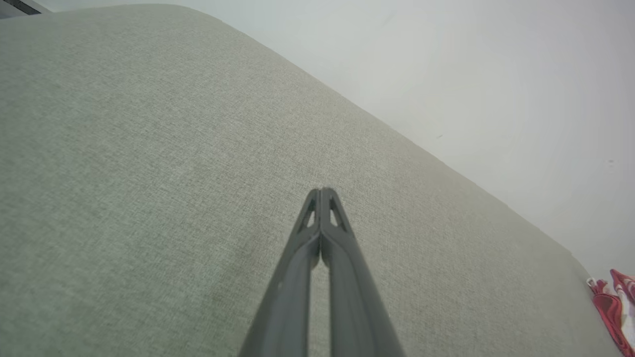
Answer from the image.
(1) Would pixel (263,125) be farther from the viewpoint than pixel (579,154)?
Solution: No
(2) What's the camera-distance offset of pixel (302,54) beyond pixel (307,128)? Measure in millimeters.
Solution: 294
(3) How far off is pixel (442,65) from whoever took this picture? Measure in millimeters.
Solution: 527
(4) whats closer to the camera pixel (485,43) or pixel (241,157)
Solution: pixel (241,157)
